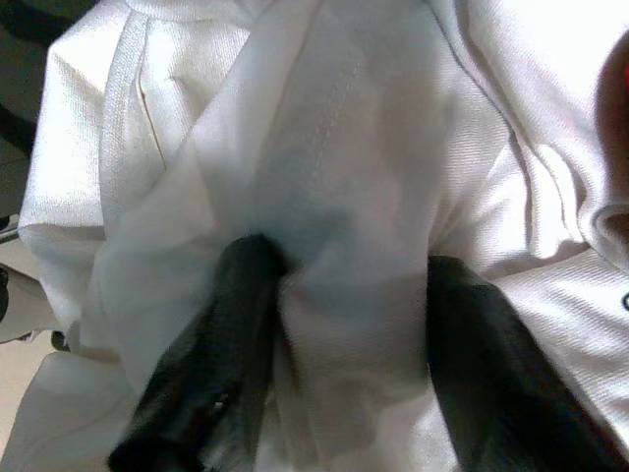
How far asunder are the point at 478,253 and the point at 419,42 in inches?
1.94

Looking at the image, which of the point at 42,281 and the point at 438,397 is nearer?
the point at 438,397

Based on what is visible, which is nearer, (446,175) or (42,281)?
(446,175)

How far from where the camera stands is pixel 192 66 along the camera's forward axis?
4.22 inches

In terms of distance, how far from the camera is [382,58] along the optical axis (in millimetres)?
81

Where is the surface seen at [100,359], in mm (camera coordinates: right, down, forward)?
(-63, 38, 115)

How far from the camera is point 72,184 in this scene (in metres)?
0.126

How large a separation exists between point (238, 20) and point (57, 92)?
64 mm

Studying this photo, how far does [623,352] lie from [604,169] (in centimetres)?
4.4

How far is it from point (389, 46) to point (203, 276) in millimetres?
66

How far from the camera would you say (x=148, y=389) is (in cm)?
6.0

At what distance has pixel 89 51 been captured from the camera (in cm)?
11.9

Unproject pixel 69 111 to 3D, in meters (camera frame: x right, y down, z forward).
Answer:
(-0.077, -0.037, 0.123)

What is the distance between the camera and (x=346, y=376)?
0.262 feet

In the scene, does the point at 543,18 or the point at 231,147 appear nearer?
the point at 543,18

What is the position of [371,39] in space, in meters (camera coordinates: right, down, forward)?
(0.012, -0.040, 0.081)

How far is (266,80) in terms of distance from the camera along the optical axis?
8.7 centimetres

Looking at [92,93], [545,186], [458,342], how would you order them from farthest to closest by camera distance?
[92,93] → [545,186] → [458,342]

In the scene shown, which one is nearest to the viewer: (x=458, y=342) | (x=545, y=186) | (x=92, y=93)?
(x=458, y=342)

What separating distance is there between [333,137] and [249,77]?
0.027 metres

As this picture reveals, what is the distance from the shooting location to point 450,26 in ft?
0.261

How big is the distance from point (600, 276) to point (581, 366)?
0.072 feet

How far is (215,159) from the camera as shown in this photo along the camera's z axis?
0.096m
